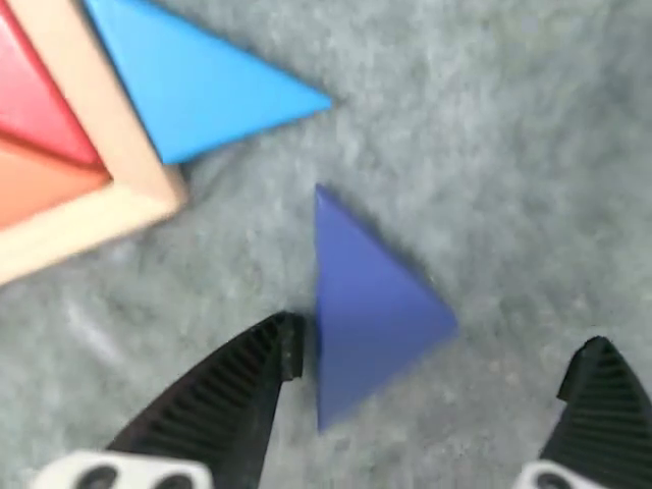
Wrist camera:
A straight line from the dark blue triangle @ <362, 305> to pixel <131, 123> would be 6.2cm long.
Straight-line distance, pixel <465, 101> to pixel <469, 99>: 0.1cm.
From where the picture was taken, the dark blue triangle @ <362, 305> is about 10.9cm away.
From the lens, pixel <131, 123> is about 8.6cm away.
The camera sees pixel <465, 101> at a depth of 9.9cm.
In the real scene, pixel <423, 235> and pixel <149, 166> are separated by 6.3cm, point to point.
Looking through the camera, pixel <543, 467> is about 7.3cm away.
From the lens, pixel <123, 264> is about 10.8cm away.
